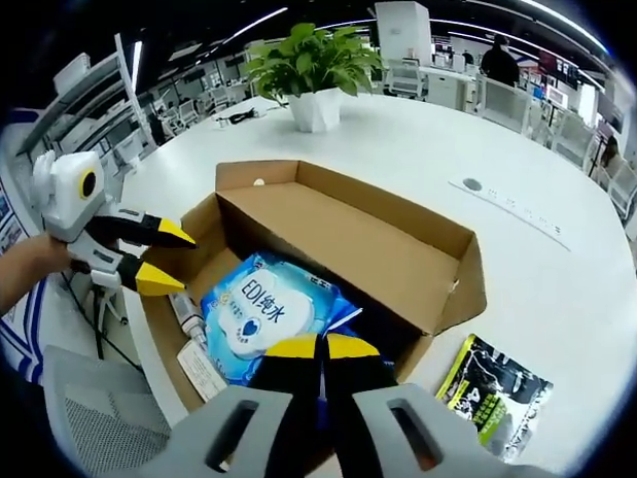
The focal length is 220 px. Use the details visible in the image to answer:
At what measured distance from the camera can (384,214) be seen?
10.95 inches

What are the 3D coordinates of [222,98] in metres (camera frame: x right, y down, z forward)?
(-2.603, -3.793, 4.553)

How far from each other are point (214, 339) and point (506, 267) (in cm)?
35.4

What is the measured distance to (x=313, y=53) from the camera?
1.292ft

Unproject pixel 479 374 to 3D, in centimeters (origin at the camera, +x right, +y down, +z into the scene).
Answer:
(16.1, 13.7, 14.1)

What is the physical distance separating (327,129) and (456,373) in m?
0.63

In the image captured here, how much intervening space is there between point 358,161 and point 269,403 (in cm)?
44.4

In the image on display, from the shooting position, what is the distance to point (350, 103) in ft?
2.52

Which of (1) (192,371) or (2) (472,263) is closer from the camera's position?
(1) (192,371)

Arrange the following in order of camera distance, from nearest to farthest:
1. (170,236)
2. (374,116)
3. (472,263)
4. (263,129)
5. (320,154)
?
(472,263) → (170,236) → (320,154) → (374,116) → (263,129)

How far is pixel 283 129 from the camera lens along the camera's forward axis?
65.3 cm

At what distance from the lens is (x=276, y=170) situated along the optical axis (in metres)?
0.34

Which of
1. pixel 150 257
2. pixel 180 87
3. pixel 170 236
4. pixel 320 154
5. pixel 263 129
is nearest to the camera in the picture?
pixel 170 236

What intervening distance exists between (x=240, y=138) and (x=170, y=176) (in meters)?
0.29

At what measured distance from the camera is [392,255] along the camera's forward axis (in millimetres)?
201

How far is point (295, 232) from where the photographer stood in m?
0.20

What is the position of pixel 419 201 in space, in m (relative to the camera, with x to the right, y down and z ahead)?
(0.162, -0.061, 0.320)

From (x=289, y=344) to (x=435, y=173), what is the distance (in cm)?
40.2

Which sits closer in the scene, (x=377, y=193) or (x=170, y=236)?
(x=170, y=236)

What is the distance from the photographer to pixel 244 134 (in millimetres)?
710

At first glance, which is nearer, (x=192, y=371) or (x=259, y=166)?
(x=192, y=371)

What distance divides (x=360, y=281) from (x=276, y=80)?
0.58 m

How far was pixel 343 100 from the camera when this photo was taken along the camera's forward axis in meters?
0.82
